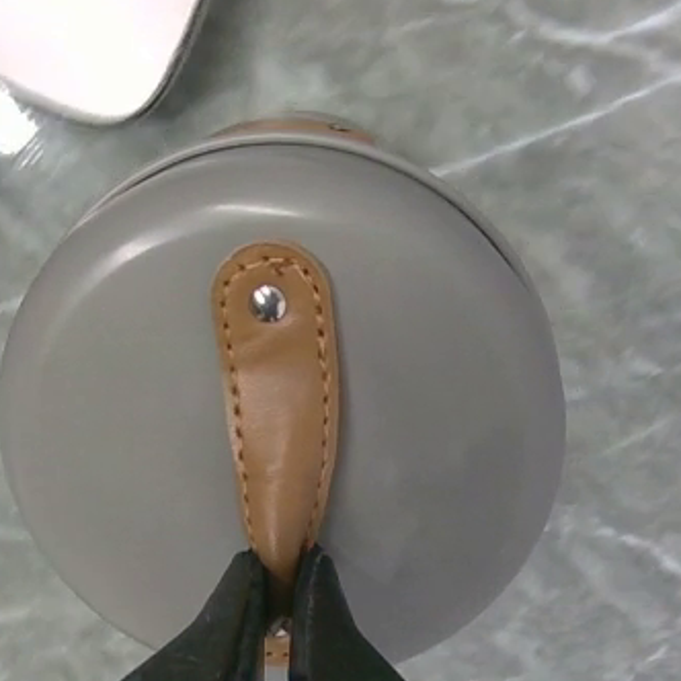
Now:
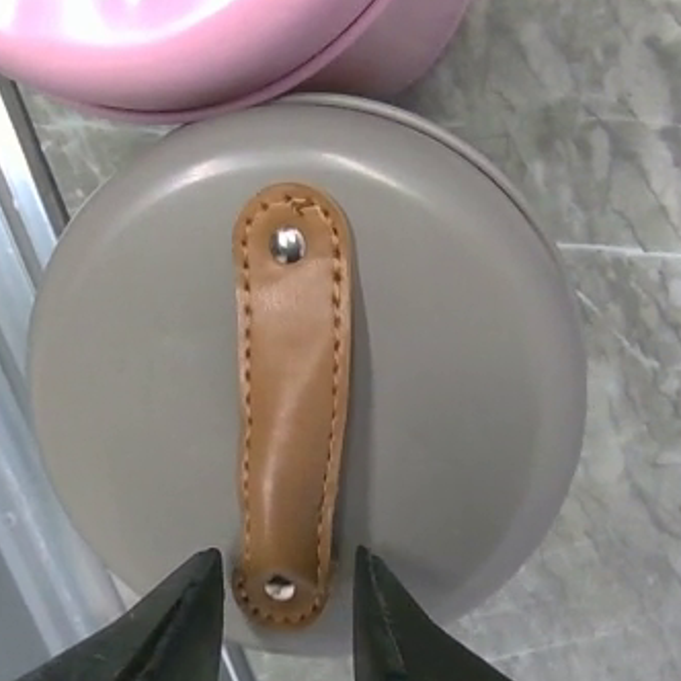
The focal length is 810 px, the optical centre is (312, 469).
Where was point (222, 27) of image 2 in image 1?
out of view
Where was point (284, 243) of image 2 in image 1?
moved
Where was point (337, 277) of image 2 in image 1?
moved
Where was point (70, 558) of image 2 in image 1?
out of view
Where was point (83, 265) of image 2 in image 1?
moved
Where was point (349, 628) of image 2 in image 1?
on the gripper
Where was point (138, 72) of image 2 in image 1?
out of view
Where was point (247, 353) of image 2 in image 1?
moved
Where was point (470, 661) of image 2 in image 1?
on the gripper
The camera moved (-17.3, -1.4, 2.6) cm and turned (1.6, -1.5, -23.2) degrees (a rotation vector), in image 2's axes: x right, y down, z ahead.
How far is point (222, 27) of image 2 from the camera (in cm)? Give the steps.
Match in image 1: out of view, so can't triangulate
Depth ≈ 12.1 cm
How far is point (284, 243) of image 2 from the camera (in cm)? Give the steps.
Match in image 1: it moved, so can't triangulate
Depth ≈ 13.0 cm
